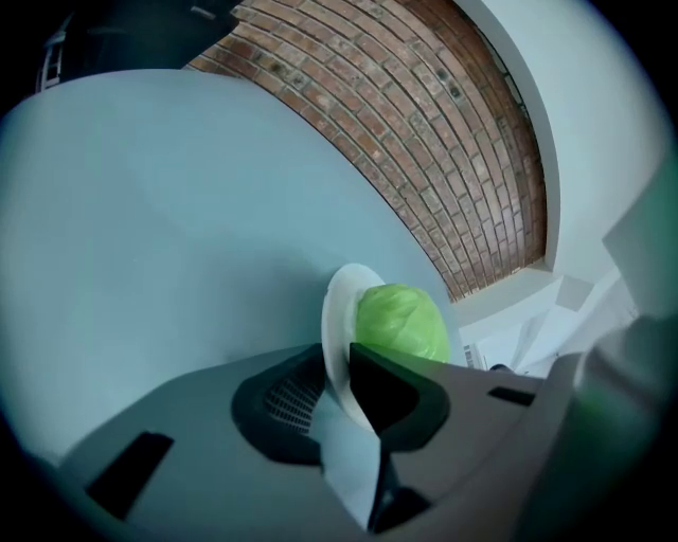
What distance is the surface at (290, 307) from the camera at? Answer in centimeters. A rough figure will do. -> Somewhere near 12 cm.
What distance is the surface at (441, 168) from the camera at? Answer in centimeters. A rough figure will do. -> Somewhere near 45 cm.
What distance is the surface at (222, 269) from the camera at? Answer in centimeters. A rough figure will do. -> Somewhere near 9 cm.
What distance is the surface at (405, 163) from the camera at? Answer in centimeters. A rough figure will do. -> Somewhere near 46 cm.
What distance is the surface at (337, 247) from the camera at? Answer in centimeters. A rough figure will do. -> Somewhere near 20 cm.
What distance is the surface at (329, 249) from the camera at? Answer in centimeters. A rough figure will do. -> Somewhere near 19 cm.
